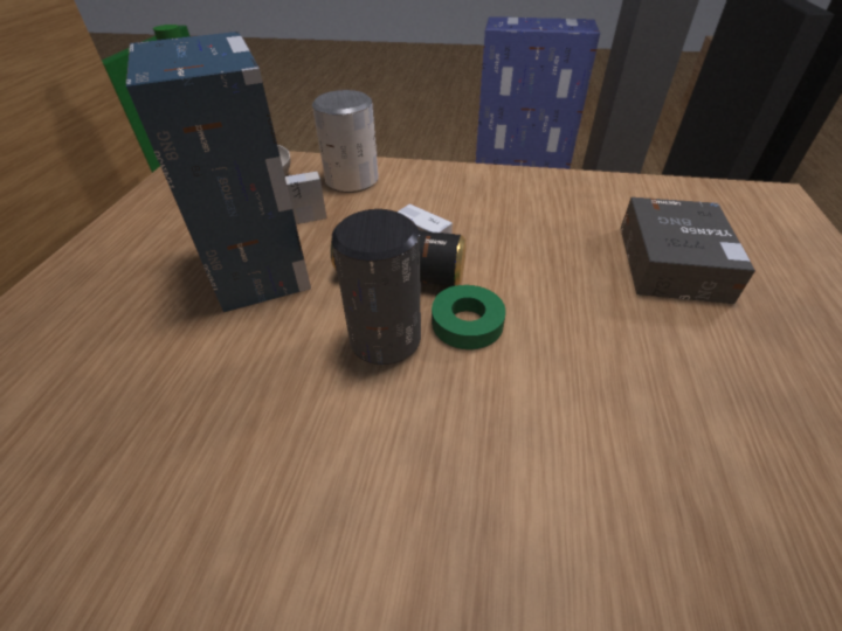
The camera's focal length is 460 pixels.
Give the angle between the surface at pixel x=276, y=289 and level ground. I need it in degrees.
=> Roughly 90°
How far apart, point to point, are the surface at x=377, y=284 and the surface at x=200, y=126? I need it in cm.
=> Roughly 18 cm
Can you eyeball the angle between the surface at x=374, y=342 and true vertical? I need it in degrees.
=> Roughly 0°
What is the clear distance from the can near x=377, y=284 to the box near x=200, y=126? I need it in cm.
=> Roughly 8 cm
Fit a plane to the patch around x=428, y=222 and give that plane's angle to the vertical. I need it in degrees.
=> Roughly 89°
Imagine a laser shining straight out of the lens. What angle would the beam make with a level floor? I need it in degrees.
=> Roughly 44°
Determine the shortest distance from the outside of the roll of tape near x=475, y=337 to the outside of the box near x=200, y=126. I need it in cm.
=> Roughly 13 cm
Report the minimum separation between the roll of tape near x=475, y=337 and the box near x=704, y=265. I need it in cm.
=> Roughly 14 cm
